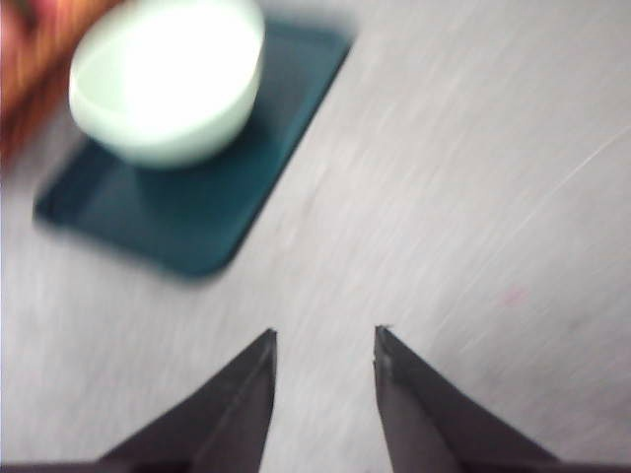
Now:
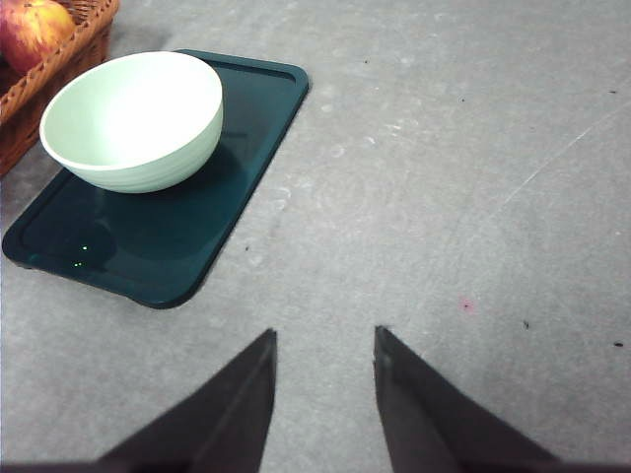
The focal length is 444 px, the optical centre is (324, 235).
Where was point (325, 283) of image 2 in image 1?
[359, 269]
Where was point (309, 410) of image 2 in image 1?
[338, 402]
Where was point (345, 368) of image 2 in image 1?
hidden
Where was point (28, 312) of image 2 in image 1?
[58, 286]
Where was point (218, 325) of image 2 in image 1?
[247, 308]
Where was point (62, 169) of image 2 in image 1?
[89, 142]
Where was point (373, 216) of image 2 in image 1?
[411, 198]
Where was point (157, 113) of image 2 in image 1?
[186, 81]
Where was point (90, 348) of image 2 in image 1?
[119, 325]
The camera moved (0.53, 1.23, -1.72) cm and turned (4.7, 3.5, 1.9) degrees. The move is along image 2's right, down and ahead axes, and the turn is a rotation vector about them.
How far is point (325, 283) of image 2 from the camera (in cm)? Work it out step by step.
In image 1: (359, 269)
Lens distortion: small
Without the rotation = (359, 269) rotated by (-4.7, -3.5, -1.9) degrees = (334, 305)
Shift in y = 305 - 283 = 22 px
Pixels from centre = 305 - 235 = 70 px
Depth = (focal length · move down - pixels from centre · move ahead) / shift = (444 · 1.23 - 70 · (-1.72)) / 22 = (546.12 - (-120.4)) / 22 = 666.52 / 22 = 30.3 cm
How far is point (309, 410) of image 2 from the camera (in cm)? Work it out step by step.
In image 1: (338, 402)
Lens distortion: small
Without the rotation = (338, 402) rotated by (-4.7, -3.5, -1.9) degrees = (317, 445)
Shift in y = 445 - 410 = 35 px
Pixels from centre = 445 - 235 = 210 px
Depth = (focal length · move down - pixels from centre · move ahead) / shift = (444 · 1.23 - 210 · (-1.72)) / 35 = (546.12 - (-361.2)) / 35 = 907.32 / 35 = 25.9 cm
